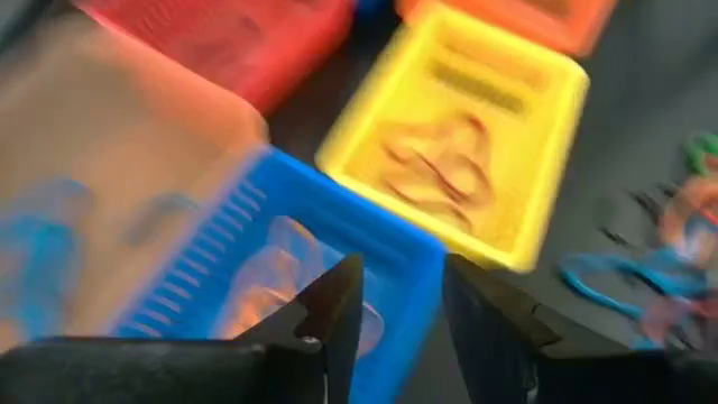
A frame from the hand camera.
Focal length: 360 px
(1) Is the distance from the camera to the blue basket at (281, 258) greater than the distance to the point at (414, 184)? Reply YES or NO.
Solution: NO.
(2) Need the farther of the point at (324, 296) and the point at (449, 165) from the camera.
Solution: The point at (449, 165).
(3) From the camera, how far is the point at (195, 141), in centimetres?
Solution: 24.4cm.
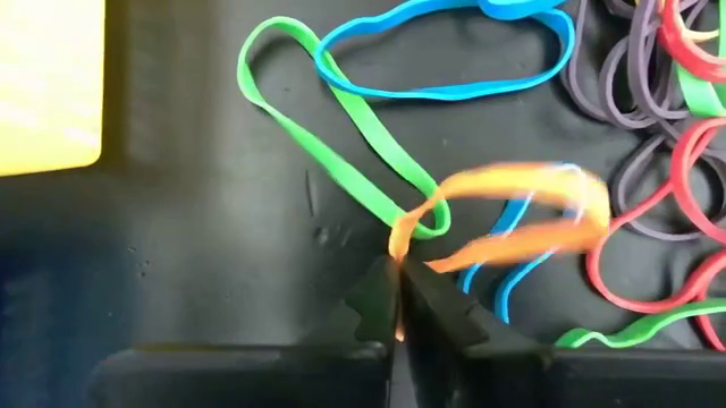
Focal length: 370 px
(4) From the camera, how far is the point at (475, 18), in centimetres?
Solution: 11.4cm.
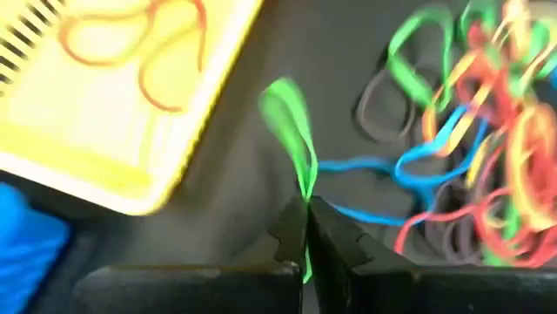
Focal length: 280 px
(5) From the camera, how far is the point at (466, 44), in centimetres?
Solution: 18.8cm.
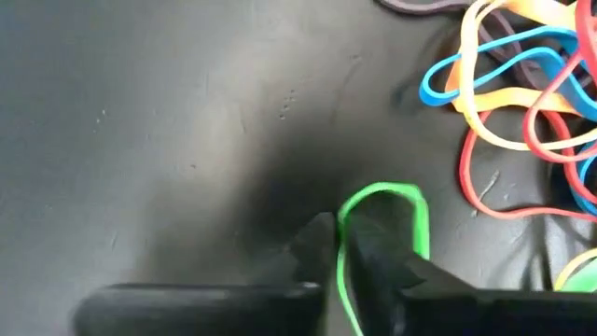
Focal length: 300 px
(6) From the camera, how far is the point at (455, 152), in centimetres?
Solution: 10.9cm.
